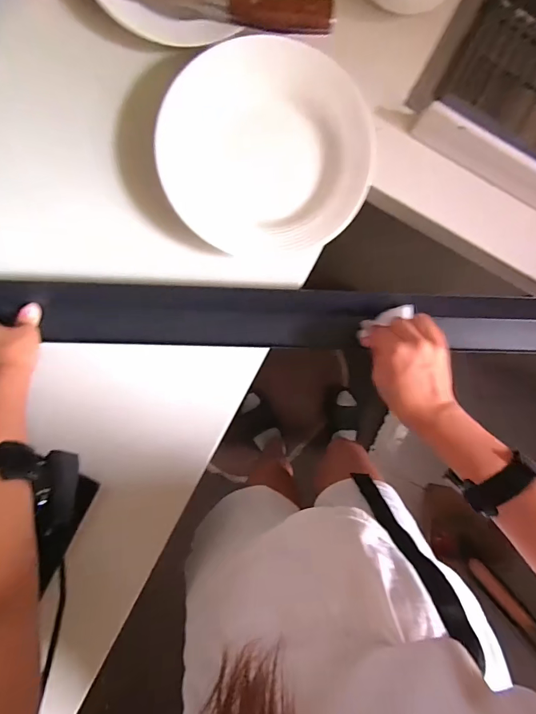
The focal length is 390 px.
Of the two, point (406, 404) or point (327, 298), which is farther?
point (327, 298)

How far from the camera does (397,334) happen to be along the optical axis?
1.289 ft

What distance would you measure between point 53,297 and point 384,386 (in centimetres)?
38.8

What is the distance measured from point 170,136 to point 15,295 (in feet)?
0.82

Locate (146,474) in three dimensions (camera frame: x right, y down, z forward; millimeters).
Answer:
(-203, 197, 648)

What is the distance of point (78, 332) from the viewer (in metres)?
0.46

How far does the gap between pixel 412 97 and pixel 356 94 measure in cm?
9.8

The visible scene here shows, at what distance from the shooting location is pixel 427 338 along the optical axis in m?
0.39

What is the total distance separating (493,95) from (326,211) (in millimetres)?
344

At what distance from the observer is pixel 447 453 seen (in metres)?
0.37

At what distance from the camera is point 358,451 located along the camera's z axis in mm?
754

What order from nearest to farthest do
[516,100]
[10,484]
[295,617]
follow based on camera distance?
[10,484] → [295,617] → [516,100]

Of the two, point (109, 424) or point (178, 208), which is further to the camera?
point (109, 424)

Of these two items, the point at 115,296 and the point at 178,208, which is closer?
the point at 178,208

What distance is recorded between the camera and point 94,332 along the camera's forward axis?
45.8cm

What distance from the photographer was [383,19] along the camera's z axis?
1.465 feet

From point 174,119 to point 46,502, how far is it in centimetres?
39.6

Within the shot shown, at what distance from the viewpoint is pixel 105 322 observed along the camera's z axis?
45.8 centimetres

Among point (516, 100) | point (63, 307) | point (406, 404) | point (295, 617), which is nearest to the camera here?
point (295, 617)

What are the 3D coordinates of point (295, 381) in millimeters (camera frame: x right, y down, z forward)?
(85, 75, 1187)

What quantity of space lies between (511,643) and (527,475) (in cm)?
88.5

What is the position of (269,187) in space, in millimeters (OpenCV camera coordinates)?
(2, -190, 431)

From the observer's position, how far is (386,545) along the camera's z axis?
0.41 meters
